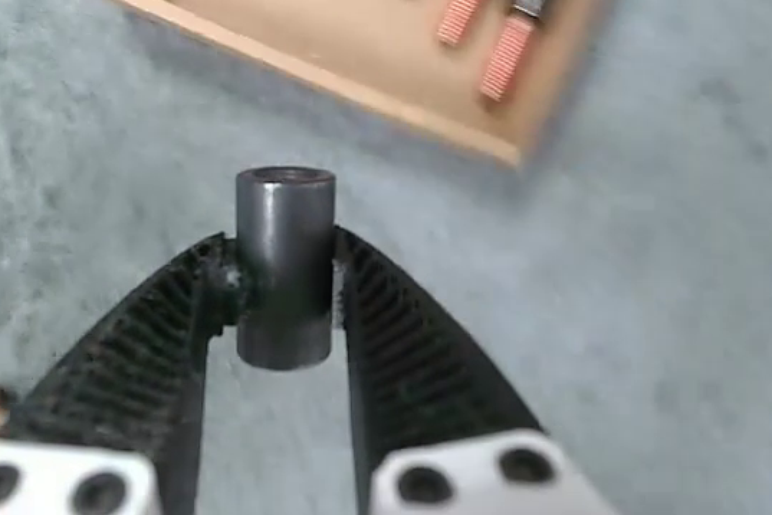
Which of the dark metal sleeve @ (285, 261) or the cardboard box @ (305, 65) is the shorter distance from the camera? dark metal sleeve
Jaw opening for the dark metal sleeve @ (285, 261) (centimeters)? 1.8
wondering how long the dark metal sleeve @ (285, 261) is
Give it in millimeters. 39
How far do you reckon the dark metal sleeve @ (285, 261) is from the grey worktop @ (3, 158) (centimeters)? 16.7
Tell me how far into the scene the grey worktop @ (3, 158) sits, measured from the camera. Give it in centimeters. 24.5
